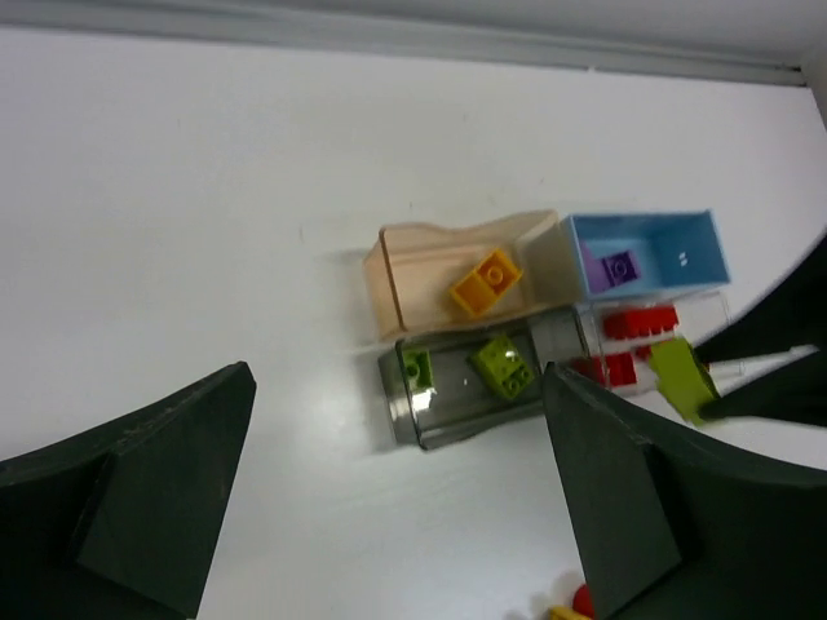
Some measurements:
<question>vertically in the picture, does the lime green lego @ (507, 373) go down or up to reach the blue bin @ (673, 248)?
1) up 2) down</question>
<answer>1)</answer>
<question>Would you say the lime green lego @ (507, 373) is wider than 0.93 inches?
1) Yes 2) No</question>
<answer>1)</answer>
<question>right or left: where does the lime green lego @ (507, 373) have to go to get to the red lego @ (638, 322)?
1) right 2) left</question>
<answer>1)</answer>
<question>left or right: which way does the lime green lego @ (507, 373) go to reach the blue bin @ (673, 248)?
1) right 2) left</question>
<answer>1)</answer>
